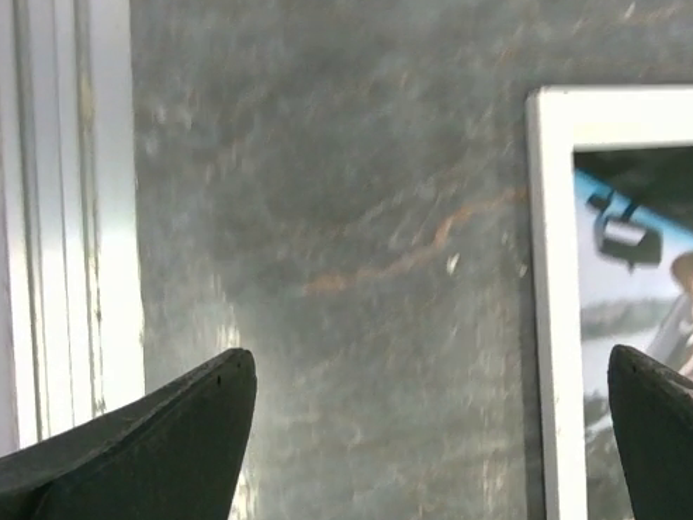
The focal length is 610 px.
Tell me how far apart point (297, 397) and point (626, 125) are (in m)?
0.277

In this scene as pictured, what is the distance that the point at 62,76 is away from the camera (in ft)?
1.143

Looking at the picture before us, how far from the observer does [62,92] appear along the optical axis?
0.349m

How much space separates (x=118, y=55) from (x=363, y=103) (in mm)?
134

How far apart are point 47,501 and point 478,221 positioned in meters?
0.336

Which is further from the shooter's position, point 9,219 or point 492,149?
point 492,149

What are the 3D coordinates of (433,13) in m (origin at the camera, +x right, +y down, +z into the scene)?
(0.054, -0.150, 0.370)

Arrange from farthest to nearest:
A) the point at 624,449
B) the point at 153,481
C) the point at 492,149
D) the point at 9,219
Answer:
1. the point at 492,149
2. the point at 9,219
3. the point at 624,449
4. the point at 153,481

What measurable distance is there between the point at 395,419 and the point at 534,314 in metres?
0.116

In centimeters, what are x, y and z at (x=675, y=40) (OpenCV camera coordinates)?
(22.4, -15.1, 39.0)

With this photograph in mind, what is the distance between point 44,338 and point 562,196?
316mm

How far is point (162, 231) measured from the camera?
0.362 m

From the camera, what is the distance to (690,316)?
0.404 metres

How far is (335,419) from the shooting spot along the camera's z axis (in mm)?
384

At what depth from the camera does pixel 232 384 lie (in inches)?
5.36

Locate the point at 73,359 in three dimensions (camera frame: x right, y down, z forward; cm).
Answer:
(-15.0, 5.6, 36.2)

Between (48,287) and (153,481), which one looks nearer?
(153,481)

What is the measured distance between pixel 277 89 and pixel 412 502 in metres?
0.273

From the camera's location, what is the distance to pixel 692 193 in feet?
1.298

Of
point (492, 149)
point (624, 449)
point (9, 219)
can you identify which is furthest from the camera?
point (492, 149)

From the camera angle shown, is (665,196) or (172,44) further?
(665,196)

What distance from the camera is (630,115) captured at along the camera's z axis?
38.3 cm

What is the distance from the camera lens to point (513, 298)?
391 mm
